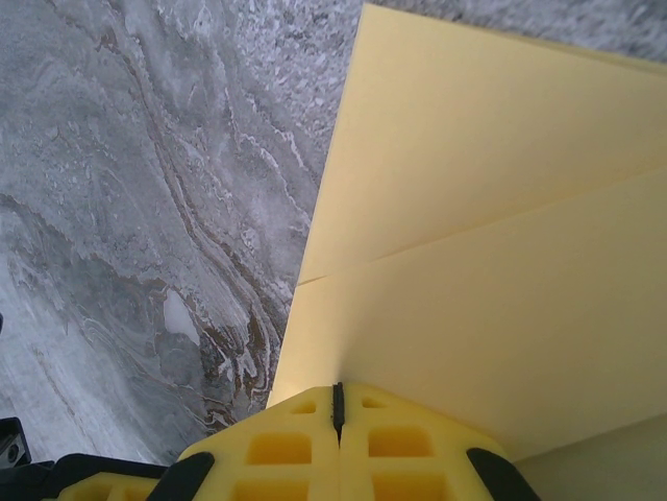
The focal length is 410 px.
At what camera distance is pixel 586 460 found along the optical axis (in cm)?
6.6

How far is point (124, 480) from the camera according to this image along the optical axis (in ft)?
0.431

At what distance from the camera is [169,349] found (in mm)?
149

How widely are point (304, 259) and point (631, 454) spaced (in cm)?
6.7

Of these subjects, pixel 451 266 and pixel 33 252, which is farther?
pixel 33 252

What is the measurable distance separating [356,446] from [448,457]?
0.56 inches

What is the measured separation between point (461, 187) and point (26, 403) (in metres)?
0.435

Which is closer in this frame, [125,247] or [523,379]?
[523,379]

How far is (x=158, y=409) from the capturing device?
0.552 ft

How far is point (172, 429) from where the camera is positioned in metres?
0.164

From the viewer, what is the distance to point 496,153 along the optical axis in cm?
6.3

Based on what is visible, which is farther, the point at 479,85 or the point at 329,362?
the point at 329,362

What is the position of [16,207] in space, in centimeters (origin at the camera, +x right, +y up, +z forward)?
(-18.5, 2.5, 23.4)

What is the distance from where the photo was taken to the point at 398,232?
0.078 meters

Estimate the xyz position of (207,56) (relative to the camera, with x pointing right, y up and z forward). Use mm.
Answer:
(-31, 47, 98)

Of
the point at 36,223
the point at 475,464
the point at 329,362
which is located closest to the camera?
the point at 475,464

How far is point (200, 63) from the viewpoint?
3.96 inches

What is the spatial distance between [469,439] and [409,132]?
2.11 inches

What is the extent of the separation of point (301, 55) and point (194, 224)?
0.198 ft

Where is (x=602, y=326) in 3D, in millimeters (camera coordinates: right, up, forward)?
(40, -11, 61)

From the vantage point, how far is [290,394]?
0.354 feet

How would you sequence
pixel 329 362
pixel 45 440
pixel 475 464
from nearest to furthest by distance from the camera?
pixel 475 464, pixel 329 362, pixel 45 440

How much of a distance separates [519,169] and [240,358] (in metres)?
0.092
